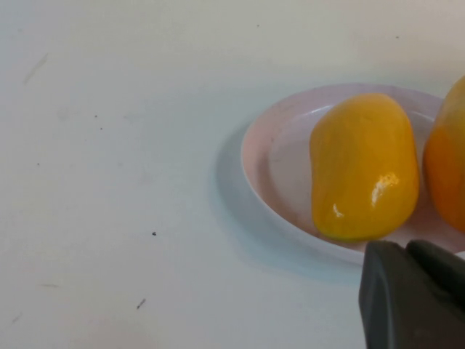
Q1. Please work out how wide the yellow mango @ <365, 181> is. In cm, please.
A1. around 6 centimeters

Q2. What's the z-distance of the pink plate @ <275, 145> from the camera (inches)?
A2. around 14 inches

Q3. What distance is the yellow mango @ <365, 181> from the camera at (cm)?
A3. around 24 centimeters

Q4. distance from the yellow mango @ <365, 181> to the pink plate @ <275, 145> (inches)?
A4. around 5 inches

